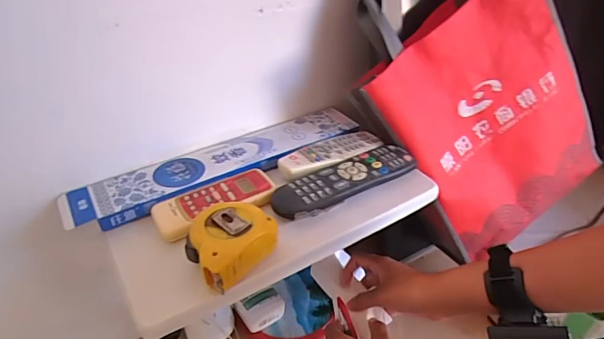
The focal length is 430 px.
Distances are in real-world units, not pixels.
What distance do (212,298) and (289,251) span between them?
3.46 inches

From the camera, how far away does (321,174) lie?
0.496 m

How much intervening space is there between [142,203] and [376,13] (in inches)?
13.68

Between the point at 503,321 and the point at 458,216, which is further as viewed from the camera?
the point at 458,216

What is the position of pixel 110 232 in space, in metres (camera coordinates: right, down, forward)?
(-0.202, 0.066, 0.450)

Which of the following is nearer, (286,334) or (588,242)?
(588,242)

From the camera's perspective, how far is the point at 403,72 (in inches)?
20.48

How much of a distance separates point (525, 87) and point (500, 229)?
19.9 centimetres

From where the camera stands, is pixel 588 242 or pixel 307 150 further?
pixel 307 150

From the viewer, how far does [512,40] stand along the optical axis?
0.555 m

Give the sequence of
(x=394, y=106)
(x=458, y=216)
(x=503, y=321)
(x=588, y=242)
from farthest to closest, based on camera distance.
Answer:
(x=458, y=216), (x=394, y=106), (x=503, y=321), (x=588, y=242)

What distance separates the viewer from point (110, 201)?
0.456 metres

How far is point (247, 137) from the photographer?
0.558 metres

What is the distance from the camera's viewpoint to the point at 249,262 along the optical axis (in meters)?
0.390

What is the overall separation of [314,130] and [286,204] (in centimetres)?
15.5

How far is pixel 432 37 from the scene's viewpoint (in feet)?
1.694

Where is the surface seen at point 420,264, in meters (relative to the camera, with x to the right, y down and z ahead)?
(0.200, 0.162, 0.722)

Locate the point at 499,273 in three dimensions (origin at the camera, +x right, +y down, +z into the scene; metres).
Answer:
(0.191, 0.101, 0.411)

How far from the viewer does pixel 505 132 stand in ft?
1.879

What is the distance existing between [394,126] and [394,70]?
0.069m

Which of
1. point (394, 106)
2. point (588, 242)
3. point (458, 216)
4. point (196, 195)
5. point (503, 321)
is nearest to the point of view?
point (588, 242)

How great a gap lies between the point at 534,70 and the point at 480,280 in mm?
306

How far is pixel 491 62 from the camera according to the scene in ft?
1.850
